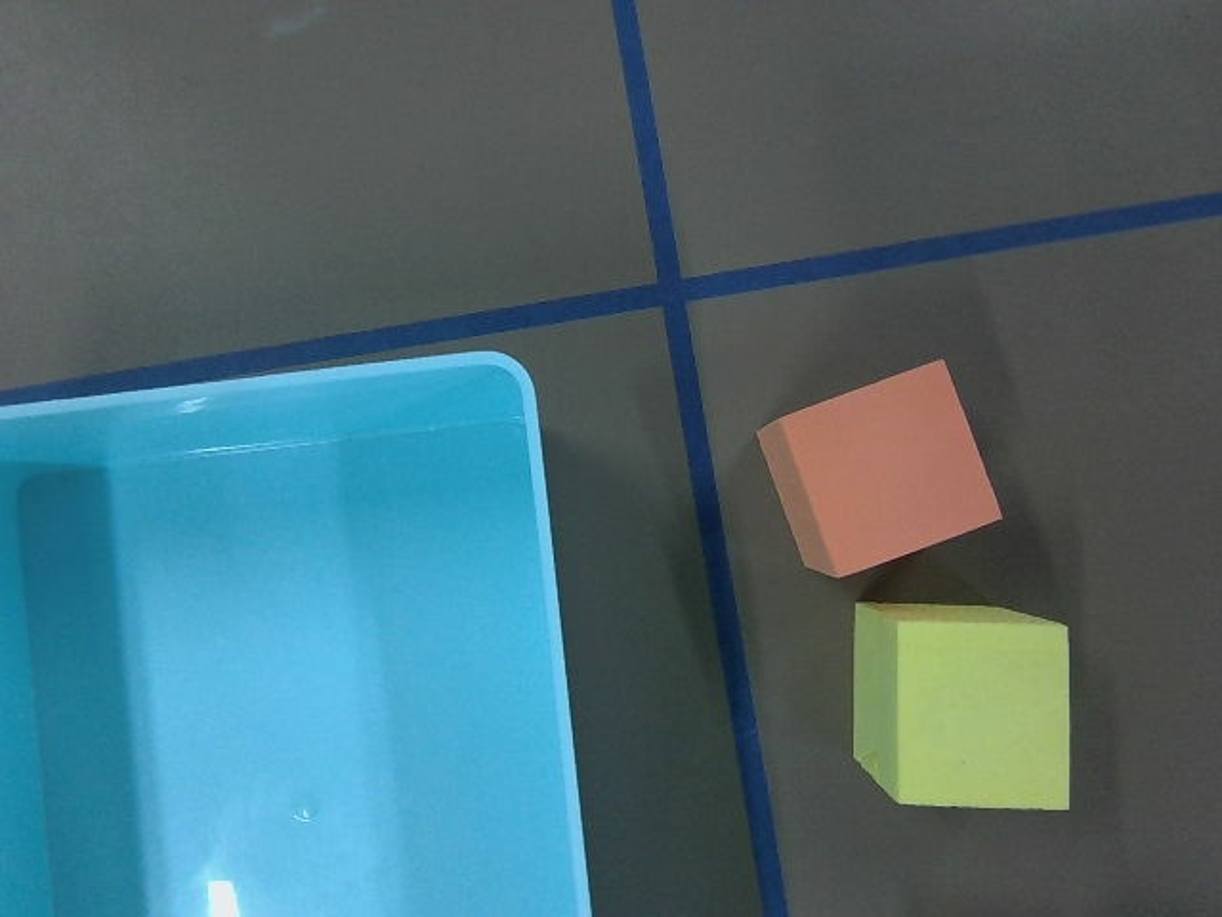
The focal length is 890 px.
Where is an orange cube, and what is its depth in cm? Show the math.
Location: (875, 467)
Edges: (783, 508), (973, 438)
Size in the image = sqrt((973 - 783)^2 + (508 - 438)^2) = 202 px
True size ≈ 7.6 cm
Depth = focal length * true size / size in the image = 890 * 7.6 / 202 = 33.5 cm
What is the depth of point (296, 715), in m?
0.371
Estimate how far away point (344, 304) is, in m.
0.379
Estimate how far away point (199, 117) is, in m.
0.382
